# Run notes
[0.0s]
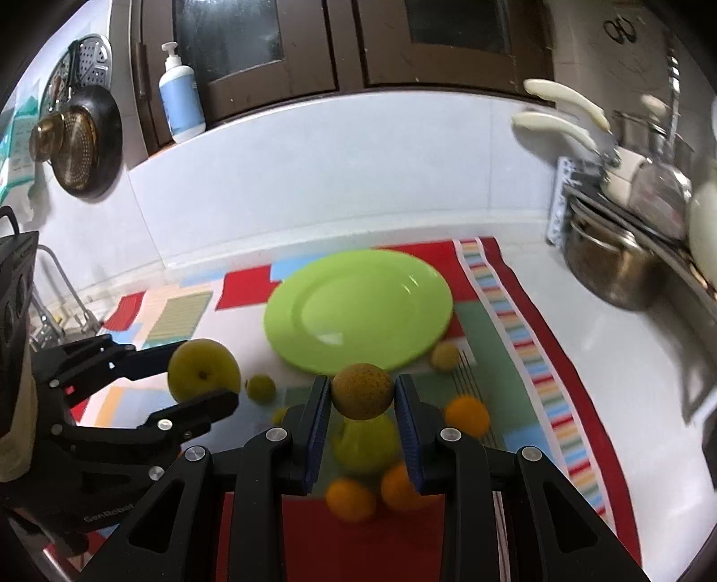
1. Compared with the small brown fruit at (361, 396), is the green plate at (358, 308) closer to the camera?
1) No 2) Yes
1) No
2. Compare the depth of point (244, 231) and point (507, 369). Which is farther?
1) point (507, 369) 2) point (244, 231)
2) point (244, 231)
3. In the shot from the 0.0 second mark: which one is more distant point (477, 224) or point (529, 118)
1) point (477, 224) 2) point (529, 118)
1) point (477, 224)
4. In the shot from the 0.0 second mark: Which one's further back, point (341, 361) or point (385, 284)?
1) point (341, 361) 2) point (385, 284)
2) point (385, 284)
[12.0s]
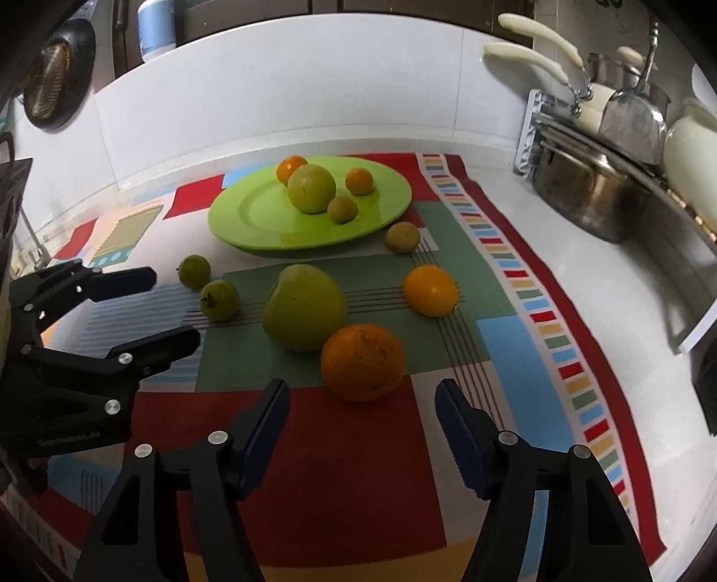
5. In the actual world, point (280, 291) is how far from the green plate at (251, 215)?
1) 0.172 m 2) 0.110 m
1) 0.172 m
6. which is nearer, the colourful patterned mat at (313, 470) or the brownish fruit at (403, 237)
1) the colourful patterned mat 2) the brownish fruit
1) the colourful patterned mat
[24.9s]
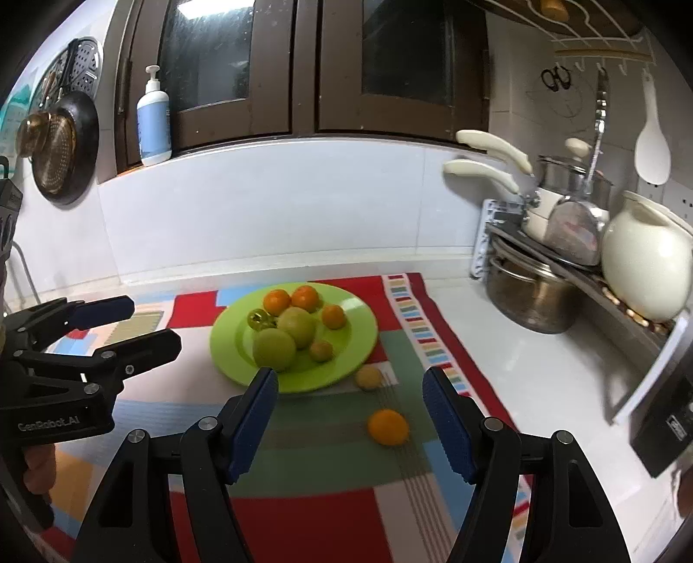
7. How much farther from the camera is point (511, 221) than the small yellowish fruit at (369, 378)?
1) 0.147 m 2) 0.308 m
1) 0.147 m
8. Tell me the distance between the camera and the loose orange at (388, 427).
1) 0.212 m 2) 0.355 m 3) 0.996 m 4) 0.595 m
1) 0.212 m
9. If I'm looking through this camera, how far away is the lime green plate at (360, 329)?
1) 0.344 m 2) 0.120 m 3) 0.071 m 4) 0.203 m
1) 0.344 m
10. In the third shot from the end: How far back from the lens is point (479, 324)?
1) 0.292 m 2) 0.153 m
1) 0.292 m
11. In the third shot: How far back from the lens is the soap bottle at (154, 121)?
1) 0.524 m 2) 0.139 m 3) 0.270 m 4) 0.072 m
3) 0.270 m
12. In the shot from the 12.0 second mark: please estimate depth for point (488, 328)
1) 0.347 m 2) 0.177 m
2) 0.177 m
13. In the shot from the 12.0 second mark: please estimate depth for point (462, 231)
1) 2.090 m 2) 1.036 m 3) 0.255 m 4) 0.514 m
3) 0.255 m
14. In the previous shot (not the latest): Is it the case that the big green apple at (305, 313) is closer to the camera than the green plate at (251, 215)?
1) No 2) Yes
2) Yes
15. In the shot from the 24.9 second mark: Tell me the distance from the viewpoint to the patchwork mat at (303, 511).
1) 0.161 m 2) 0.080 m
1) 0.161 m
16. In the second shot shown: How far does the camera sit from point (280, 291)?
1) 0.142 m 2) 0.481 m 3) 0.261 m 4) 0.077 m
1) 0.142 m
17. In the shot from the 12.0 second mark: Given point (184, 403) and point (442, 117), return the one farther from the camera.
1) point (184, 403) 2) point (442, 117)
2) point (442, 117)
